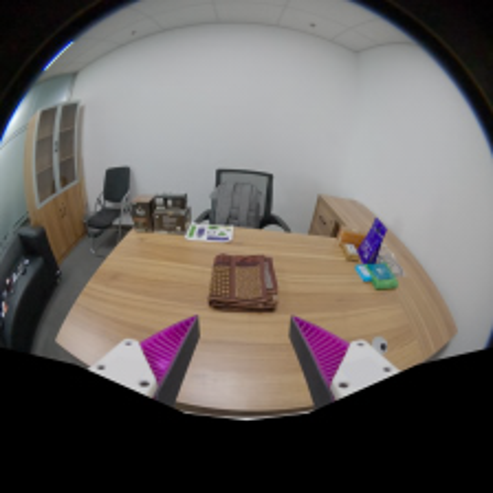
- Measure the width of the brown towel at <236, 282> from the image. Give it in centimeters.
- 18.4 cm.
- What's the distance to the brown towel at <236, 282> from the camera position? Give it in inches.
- 21.3 in.
